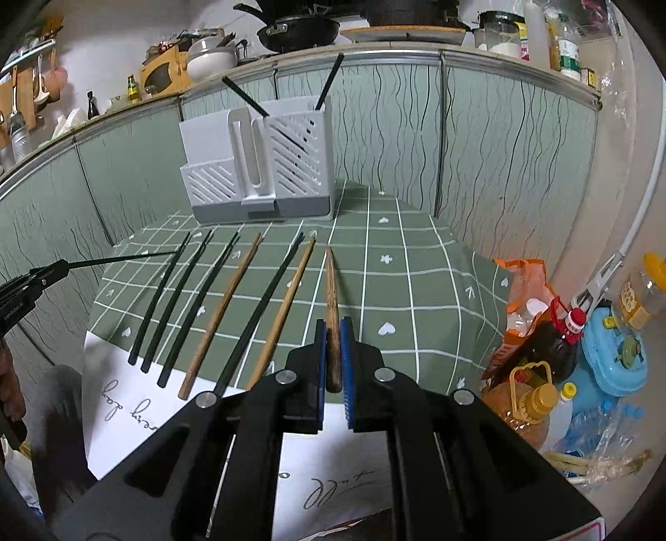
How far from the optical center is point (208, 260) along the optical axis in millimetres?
319

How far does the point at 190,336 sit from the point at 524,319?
0.646 m

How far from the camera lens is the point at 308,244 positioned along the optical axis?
328mm

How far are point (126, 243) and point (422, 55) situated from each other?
0.754 m

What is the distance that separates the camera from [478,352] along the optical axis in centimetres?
22.5

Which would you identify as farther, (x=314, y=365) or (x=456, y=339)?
(x=456, y=339)

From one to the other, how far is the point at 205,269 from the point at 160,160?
73.5cm

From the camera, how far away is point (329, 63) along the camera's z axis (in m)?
0.499

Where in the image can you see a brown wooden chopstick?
(331, 299)

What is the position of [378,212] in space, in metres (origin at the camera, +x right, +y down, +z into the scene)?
(0.075, -0.085, 0.393)

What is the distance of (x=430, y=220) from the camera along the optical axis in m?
0.360

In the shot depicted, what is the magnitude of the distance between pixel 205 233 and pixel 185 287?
0.128 meters

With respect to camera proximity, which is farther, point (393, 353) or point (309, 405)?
point (393, 353)

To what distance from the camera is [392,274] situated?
0.902ft

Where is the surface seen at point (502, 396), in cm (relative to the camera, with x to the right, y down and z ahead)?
(27.7, 21.0, 30.2)

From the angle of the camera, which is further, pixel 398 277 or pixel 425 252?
pixel 425 252

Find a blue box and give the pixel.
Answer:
(612, 358)

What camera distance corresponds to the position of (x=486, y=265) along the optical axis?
29.2 centimetres

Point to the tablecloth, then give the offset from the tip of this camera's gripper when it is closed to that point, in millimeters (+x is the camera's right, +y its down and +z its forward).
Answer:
(395, 266), offset (73, -36, 155)

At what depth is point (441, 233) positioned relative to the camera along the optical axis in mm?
321
